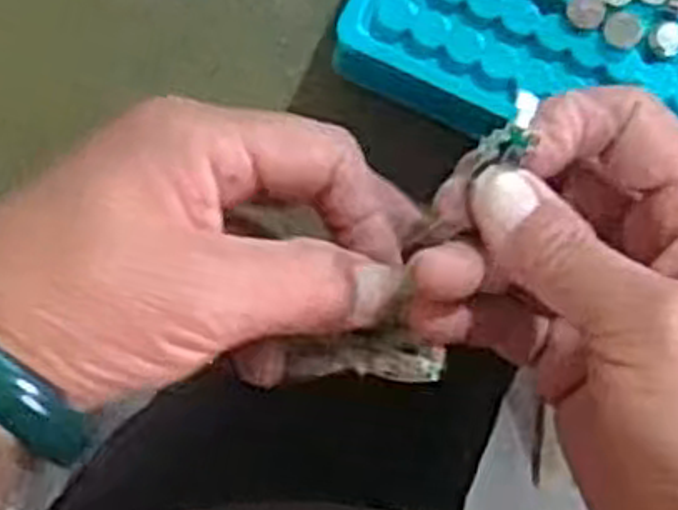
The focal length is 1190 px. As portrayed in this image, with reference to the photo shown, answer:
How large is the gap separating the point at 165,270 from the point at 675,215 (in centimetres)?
12.4

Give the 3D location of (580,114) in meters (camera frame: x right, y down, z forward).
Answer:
(0.061, -0.036, 0.296)

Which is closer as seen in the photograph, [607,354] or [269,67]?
[607,354]

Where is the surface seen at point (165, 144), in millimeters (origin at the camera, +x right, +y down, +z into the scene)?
(-41, -26, 284)

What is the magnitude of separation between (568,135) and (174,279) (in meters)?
0.104

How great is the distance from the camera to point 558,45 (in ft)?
1.148

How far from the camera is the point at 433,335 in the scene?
30.0 centimetres

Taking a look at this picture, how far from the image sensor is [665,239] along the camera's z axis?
11.45 inches

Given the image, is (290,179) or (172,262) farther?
(290,179)

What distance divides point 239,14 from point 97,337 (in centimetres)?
15.5

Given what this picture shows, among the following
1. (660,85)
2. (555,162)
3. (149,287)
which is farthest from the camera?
(660,85)

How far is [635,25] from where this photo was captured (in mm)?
344

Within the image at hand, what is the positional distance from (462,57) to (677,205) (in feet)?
0.301

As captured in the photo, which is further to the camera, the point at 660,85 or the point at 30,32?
the point at 30,32

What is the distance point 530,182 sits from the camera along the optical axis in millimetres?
290

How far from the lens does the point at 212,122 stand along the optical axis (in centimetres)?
29.2

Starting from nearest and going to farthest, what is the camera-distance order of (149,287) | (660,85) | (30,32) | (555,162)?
1. (149,287)
2. (555,162)
3. (660,85)
4. (30,32)

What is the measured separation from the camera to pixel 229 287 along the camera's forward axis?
27.3 centimetres

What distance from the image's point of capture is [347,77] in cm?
37.1

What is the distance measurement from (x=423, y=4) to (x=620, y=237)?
9.7cm

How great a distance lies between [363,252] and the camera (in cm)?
30.6

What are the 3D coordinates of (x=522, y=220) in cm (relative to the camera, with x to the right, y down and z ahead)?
(4.5, -0.8, 28.8)
